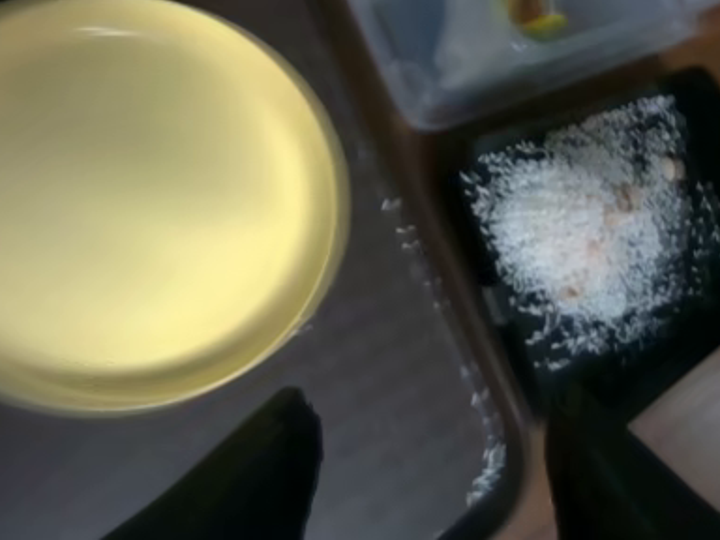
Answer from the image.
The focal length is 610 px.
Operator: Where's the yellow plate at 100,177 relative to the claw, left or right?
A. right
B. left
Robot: B.
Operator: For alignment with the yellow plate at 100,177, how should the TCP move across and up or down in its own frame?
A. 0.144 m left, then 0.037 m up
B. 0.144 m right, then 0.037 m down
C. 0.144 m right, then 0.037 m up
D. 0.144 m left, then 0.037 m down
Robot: D.
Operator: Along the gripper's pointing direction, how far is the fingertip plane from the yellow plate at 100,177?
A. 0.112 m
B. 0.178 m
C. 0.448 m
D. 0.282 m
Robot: B.
